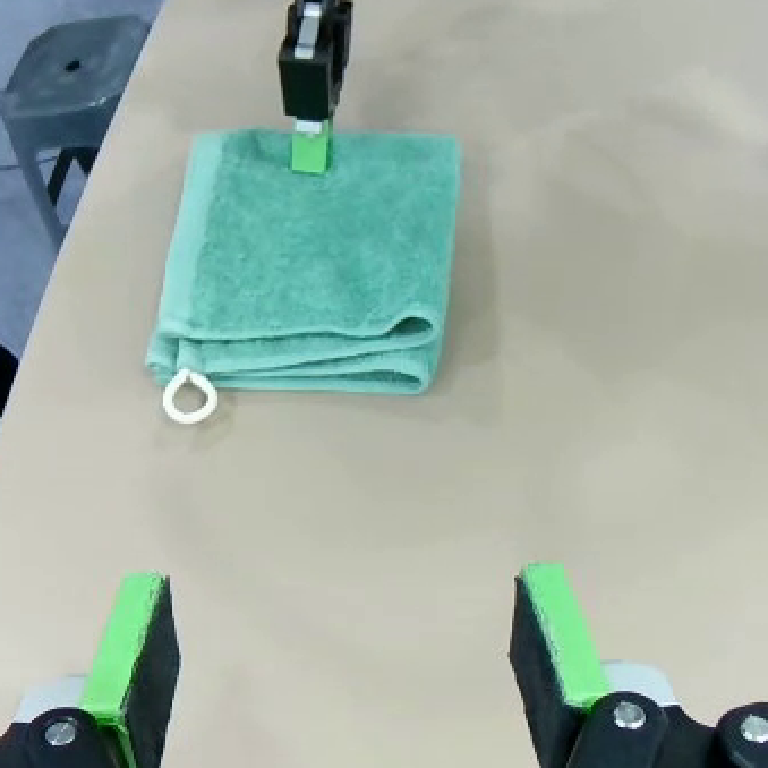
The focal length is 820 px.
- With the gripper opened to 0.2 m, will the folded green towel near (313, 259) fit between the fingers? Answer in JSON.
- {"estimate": true}
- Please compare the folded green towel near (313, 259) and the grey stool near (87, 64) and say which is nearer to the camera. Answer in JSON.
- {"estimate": "folded green towel"}
